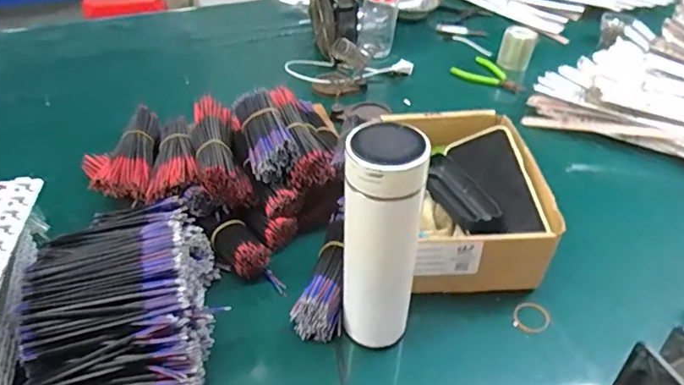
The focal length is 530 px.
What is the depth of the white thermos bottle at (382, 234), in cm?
46.6
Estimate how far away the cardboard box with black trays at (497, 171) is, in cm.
61.5
